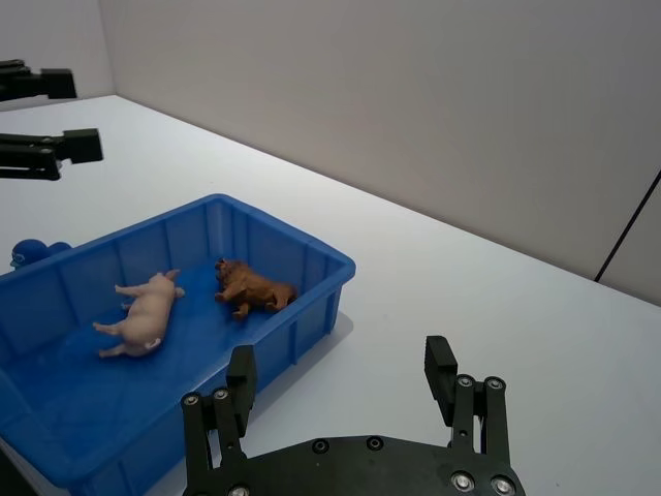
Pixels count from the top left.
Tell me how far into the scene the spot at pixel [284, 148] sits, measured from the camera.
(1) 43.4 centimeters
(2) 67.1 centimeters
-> 2
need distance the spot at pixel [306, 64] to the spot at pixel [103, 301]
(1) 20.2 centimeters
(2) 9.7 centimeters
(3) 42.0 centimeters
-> 3
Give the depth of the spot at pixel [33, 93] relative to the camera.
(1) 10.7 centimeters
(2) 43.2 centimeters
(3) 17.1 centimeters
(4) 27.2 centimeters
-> 4
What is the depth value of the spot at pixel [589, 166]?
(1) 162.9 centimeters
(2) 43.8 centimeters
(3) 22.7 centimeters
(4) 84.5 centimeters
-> 2
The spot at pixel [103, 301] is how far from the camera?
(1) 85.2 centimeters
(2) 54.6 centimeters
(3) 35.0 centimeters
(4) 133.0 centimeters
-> 3
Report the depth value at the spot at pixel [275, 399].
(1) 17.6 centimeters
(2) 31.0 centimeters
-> 2
